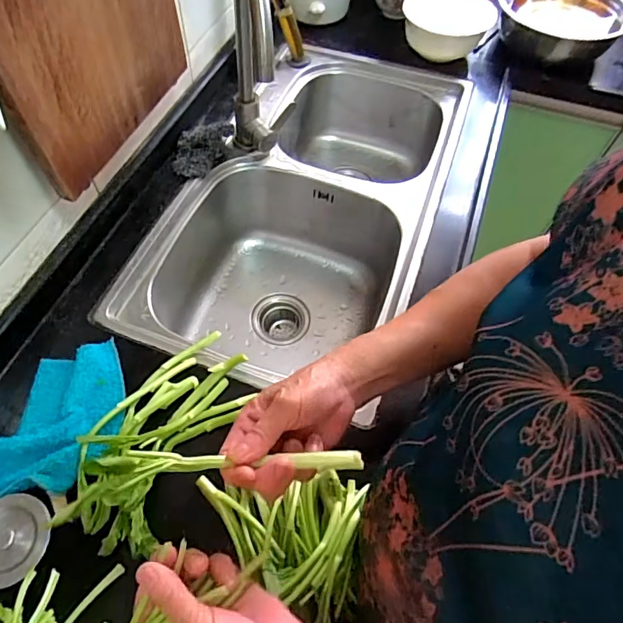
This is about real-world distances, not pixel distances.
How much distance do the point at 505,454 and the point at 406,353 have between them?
195mm

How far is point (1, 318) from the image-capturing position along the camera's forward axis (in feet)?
1.95

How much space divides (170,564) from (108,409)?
28.7 centimetres

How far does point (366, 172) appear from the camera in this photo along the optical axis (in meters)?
1.16

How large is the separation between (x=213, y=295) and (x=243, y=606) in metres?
0.66

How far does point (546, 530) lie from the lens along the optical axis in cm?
21.2

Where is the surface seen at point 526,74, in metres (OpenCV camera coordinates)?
(0.469, -0.524, 1.048)

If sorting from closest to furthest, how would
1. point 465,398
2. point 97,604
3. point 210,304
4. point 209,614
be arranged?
point 465,398, point 209,614, point 97,604, point 210,304

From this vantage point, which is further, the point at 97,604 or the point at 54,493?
the point at 54,493

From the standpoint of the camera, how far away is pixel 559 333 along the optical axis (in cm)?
22.7

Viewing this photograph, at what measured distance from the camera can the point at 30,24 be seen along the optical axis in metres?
0.43

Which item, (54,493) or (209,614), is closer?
(209,614)

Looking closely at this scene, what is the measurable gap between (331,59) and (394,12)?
25.3 cm

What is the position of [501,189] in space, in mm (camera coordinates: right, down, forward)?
(496, -326, 1272)

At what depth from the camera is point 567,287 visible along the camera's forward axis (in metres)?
0.23

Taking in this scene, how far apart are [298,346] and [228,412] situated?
32.7 centimetres

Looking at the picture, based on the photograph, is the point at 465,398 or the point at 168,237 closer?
the point at 465,398

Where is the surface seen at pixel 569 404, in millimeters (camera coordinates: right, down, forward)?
(112, 40, 216)

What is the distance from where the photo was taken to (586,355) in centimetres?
21.4

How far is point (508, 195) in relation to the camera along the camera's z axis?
4.195ft

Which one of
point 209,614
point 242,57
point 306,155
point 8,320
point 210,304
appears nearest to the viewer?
point 209,614

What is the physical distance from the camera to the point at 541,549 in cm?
21.2

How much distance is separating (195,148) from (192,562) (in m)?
0.67
